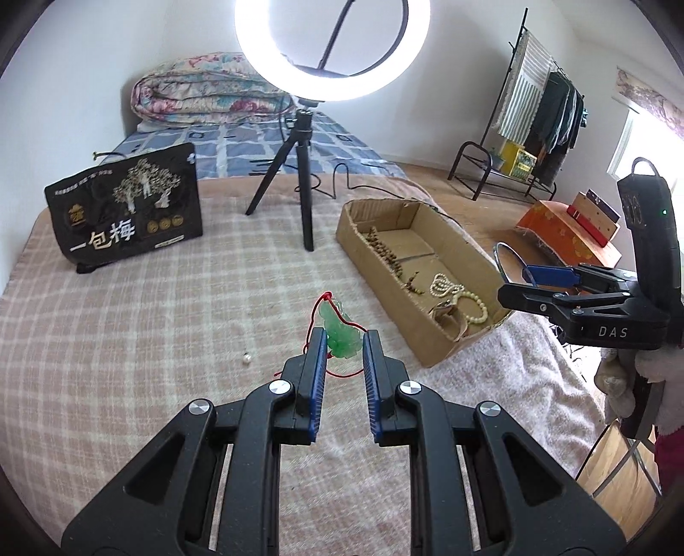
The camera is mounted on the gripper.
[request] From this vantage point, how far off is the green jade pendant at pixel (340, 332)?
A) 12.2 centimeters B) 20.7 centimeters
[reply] A)
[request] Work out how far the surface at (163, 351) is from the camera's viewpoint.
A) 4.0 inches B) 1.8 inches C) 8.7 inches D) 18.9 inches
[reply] C)
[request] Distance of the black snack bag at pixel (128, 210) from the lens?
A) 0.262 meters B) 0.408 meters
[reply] A)
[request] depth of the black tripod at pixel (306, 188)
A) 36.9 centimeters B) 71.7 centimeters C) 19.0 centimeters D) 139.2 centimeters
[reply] A)
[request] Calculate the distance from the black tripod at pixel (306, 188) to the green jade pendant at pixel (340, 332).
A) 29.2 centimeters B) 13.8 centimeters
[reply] A)
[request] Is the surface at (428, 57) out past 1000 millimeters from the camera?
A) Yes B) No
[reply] A)
